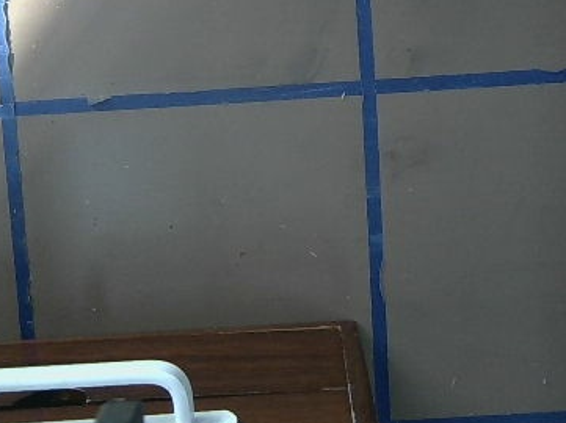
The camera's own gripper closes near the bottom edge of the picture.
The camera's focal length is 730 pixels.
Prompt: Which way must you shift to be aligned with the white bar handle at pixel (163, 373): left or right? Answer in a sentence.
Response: The lateral correction needed for the white bar handle at pixel (163, 373) is to the left.

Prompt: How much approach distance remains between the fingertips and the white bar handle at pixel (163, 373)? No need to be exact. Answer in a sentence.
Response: In the gripper's forward direction, the gap from the tips to the white bar handle at pixel (163, 373) measures 7 in.

